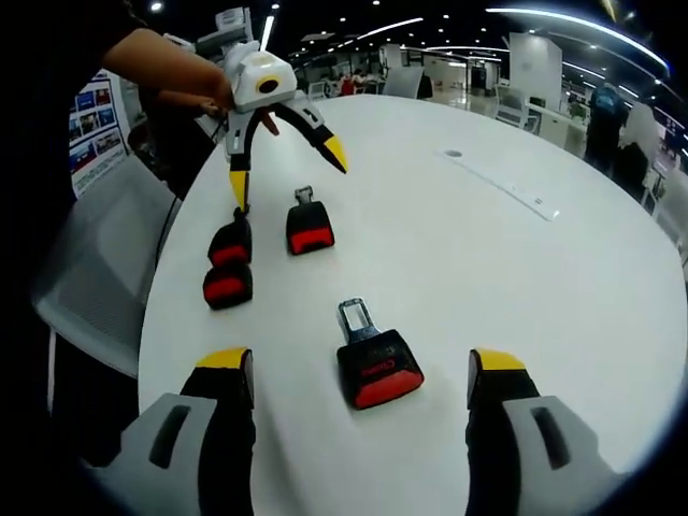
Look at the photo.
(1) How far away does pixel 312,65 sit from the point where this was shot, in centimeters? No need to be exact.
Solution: Approx. 450 centimeters
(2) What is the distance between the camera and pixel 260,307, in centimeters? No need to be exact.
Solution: Approx. 20 centimeters
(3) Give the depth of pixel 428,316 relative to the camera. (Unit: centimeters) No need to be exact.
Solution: Approx. 18 centimeters
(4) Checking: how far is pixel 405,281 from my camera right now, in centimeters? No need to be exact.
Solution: Approx. 21 centimeters
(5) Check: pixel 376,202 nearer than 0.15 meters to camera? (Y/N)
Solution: N
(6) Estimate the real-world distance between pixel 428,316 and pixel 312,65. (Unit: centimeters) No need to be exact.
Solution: Approx. 676 centimeters
